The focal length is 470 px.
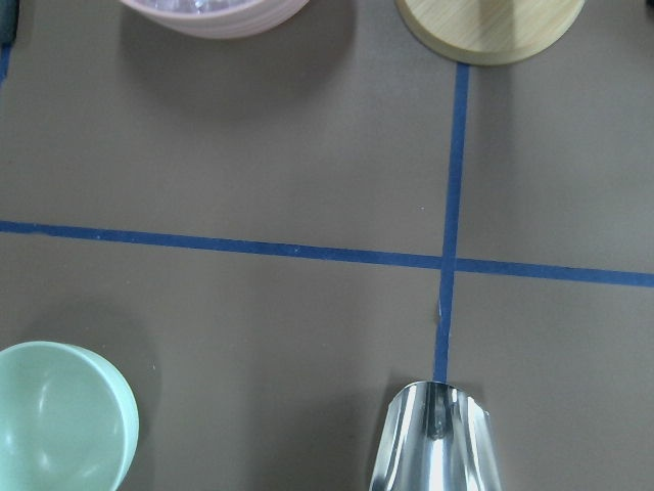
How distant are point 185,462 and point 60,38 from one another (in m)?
0.376

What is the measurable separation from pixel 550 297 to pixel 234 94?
0.294 meters

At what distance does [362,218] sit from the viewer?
370 mm

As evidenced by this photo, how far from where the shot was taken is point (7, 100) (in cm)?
41.5

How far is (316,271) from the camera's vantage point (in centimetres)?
37.1

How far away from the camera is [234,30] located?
1.131ft

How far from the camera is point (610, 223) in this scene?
34.7cm

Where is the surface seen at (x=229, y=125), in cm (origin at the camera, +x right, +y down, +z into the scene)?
(-8.1, -9.7, 38.8)

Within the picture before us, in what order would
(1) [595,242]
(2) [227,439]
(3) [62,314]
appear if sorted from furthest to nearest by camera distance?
1. (3) [62,314]
2. (2) [227,439]
3. (1) [595,242]

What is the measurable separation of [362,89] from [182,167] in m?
0.160

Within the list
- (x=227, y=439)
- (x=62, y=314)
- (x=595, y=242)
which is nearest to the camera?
(x=595, y=242)

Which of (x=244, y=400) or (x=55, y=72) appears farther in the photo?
(x=55, y=72)

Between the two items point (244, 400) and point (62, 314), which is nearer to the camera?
point (244, 400)

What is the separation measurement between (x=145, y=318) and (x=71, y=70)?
0.742ft

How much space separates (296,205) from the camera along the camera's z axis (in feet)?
1.236

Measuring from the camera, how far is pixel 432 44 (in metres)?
0.367

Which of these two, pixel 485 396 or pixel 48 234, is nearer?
pixel 485 396

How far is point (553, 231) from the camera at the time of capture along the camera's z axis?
0.352m

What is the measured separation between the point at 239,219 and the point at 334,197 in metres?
0.079

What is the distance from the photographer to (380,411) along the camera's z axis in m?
0.357

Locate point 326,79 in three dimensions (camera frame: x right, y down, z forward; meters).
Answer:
(-0.001, -0.133, 0.381)

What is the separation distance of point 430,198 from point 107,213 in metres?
0.266

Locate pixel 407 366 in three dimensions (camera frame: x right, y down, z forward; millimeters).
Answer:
(60, 93, 357)
